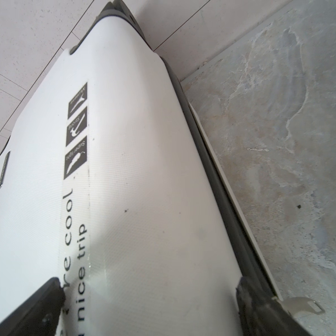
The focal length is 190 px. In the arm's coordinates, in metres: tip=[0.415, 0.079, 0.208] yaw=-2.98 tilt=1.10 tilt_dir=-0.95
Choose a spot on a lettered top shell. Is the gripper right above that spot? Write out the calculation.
Lettered top shell: at (117, 204)
Going straight down, the gripper lands at: (142, 288)
Gap right in the picture ≈ -0.002 m
Gap up in the picture ≈ 0.037 m
Picture right, in the arm's axes = (cos(yaw), sin(yaw)) = (cos(-2.98), sin(-2.98)) = (-0.987, -0.161)
Picture up, in the arm's axes = (-sin(yaw), cos(yaw)) = (0.161, -0.987)
Move = gap right × picture right + gap up × picture up = -0.002 × (-0.987, -0.161) + 0.037 × (0.161, -0.987) = (0.008, -0.036) m
Target = tip + move = (0.415, 0.079) + (0.008, -0.036) = (0.423, 0.043) m
Length of the move = √(0.008² + (-0.036)²) = 0.037 m
Lined up (within 0.02 m)? 0.037 ≥ 0.02, so no
